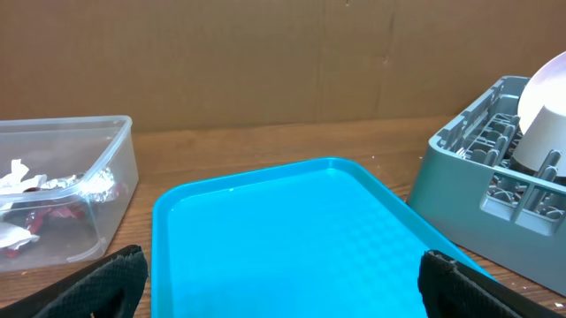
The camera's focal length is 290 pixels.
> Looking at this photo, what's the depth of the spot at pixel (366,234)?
33.9 centimetres or so.
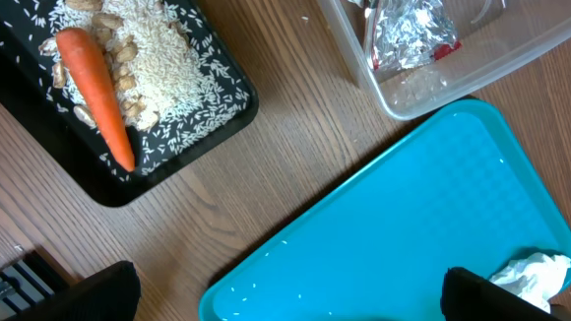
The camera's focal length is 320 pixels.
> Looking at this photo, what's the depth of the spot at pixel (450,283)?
9.0 centimetres or so.
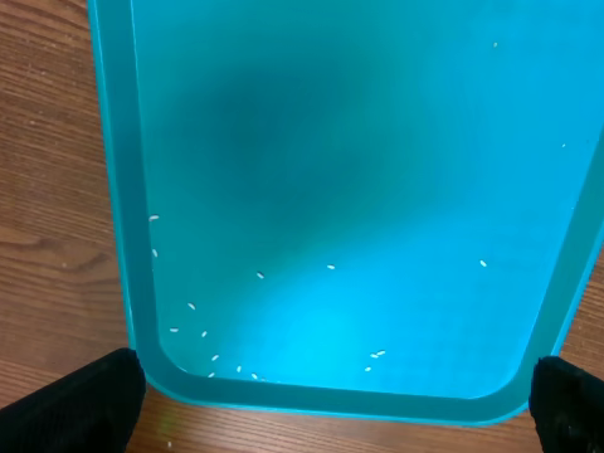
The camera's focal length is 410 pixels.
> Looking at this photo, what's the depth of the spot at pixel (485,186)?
24.4 centimetres or so.
